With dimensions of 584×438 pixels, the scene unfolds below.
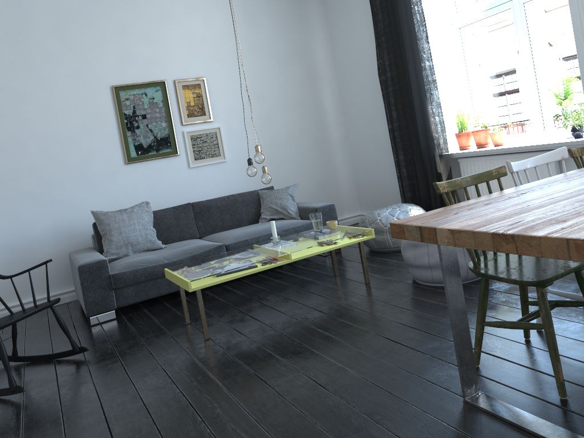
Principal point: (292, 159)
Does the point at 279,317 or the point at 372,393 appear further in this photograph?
the point at 279,317

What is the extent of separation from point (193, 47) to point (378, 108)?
220cm

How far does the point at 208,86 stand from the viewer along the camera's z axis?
5611 millimetres

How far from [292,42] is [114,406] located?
464 centimetres

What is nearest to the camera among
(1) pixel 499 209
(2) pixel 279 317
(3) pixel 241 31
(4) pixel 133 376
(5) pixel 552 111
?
(1) pixel 499 209

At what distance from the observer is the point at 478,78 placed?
508 centimetres

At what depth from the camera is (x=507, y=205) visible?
1953mm

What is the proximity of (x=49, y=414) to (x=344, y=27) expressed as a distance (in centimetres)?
497

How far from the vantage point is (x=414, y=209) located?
461 centimetres

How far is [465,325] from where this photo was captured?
1947 millimetres

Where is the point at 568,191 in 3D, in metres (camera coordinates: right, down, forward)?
(1.12, 0.13, 2.03)

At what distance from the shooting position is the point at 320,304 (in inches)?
134

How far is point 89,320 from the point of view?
4006 millimetres

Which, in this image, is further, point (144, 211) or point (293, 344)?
point (144, 211)

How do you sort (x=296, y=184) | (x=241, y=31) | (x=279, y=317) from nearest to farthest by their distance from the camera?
(x=279, y=317) < (x=296, y=184) < (x=241, y=31)

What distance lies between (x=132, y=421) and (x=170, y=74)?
3.85 meters

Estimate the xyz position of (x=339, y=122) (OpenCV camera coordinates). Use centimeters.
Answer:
(60, -46, 638)

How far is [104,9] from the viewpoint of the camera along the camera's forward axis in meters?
5.15

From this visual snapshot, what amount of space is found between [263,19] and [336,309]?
3844mm

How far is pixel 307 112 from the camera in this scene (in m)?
6.17

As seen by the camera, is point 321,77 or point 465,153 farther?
point 321,77

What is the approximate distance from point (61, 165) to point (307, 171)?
8.94 ft

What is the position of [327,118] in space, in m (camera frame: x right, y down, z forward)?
(0.44, -0.50, 6.30)
